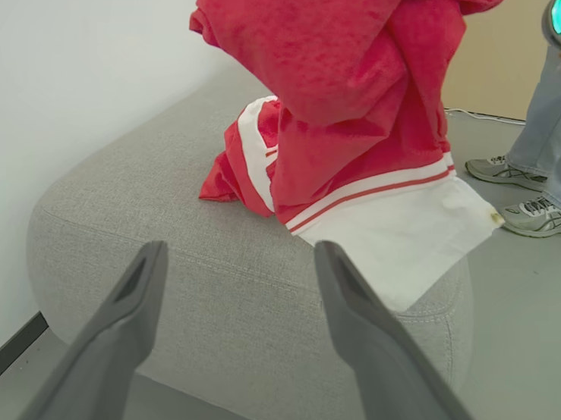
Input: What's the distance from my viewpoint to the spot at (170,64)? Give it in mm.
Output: roughly 819 millimeters
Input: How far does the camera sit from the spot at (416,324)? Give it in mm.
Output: roughly 359 millimeters
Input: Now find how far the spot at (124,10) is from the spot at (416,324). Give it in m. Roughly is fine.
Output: roughly 0.68 meters
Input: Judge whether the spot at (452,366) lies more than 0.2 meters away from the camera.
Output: yes
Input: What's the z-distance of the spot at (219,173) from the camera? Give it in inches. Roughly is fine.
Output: roughly 16 inches
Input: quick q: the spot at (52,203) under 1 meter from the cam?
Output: yes
